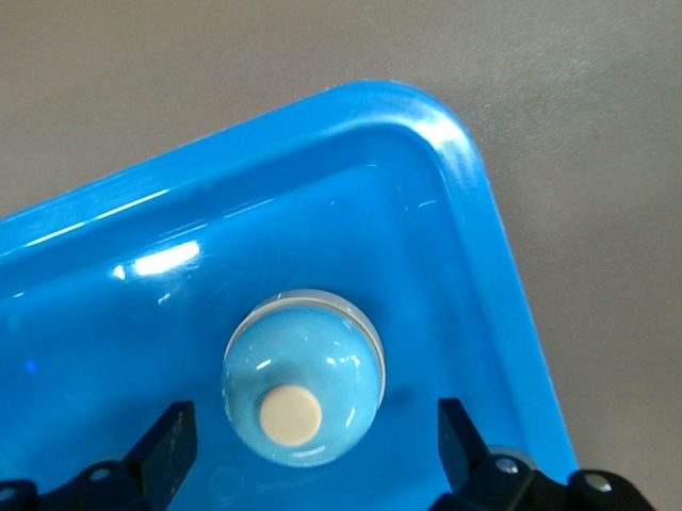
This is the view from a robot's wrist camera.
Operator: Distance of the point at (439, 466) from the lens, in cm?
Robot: 17.3 centimetres.
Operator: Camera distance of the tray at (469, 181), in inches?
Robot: 5.0 inches.
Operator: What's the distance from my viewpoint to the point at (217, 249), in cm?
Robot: 16.5 centimetres.
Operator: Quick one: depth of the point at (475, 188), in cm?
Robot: 12.8 centimetres.
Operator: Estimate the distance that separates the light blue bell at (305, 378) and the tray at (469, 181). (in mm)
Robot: 81 millimetres.
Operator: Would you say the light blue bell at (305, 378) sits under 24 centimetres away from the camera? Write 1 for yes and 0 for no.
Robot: 1
